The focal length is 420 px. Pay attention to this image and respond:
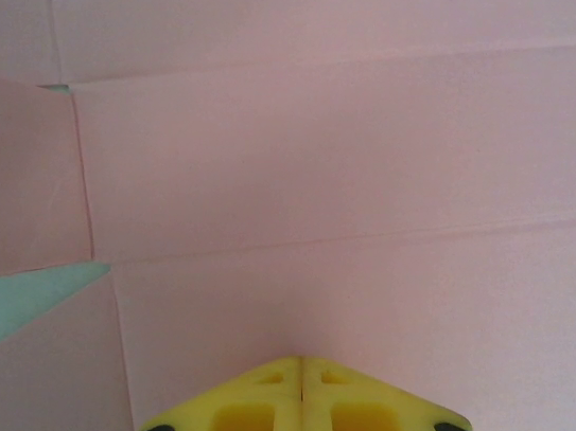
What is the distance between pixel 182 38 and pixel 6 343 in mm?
80

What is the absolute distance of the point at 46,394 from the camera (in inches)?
3.78

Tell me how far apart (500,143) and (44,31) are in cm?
10.6

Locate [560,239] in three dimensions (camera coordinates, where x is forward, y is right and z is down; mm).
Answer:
(98, 66, 6)

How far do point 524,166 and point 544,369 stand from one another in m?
0.050

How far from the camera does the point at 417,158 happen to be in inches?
3.79

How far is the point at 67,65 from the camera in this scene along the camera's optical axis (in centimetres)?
9.2

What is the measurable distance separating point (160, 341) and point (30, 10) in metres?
0.078

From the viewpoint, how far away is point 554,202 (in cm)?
9.8

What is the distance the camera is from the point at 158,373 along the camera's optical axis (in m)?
0.096

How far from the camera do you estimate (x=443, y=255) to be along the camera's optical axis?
9.7 centimetres

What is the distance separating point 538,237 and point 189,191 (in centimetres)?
8.3

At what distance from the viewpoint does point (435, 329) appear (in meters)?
0.098

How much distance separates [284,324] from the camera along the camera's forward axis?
0.316 ft

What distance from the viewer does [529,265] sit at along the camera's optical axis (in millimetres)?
98

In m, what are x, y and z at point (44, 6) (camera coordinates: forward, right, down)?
(0.092, -0.053, -0.045)

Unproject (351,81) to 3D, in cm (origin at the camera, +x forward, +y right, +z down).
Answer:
(9.5, 1.5, -3.1)

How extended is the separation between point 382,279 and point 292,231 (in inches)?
0.94
